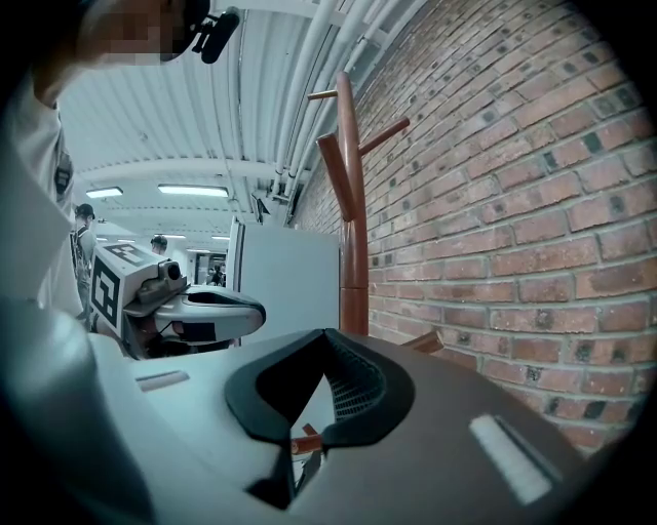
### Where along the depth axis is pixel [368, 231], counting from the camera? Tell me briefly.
Around 0.70 m.

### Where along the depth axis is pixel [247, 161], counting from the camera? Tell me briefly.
Around 1.95 m.

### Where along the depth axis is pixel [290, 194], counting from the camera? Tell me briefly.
Around 2.23 m.

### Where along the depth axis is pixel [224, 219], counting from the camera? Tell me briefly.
Around 3.57 m.

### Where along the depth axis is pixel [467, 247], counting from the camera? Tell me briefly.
Around 0.30 m.

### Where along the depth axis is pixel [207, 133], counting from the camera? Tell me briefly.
Around 1.35 m.

